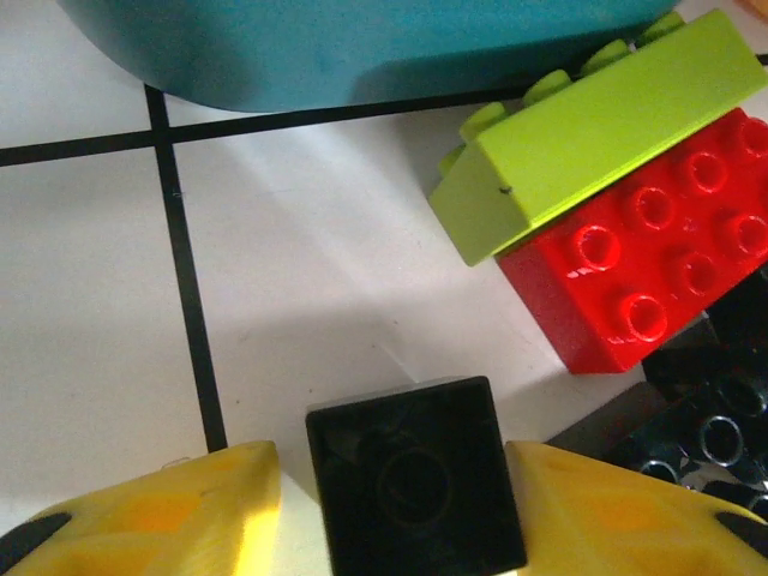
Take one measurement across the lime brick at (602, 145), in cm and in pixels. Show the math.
Actual size ≈ 1.9 cm
Edges: (566, 87), (622, 177)
Size in pixels = √((622 - 566)² + (177 - 87)²) = 106 px
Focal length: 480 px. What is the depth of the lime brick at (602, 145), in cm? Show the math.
Depth = focal length × actual size / size in pixels = 480 × 1.9 / 106 = 8.6 cm
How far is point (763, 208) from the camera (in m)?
0.102
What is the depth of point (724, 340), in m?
0.112
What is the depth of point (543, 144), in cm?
8.3
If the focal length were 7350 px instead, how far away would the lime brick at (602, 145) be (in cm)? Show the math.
Depth = focal length × actual size / size in pixels = 7350 × 1.9 / 106 = 131.7 cm
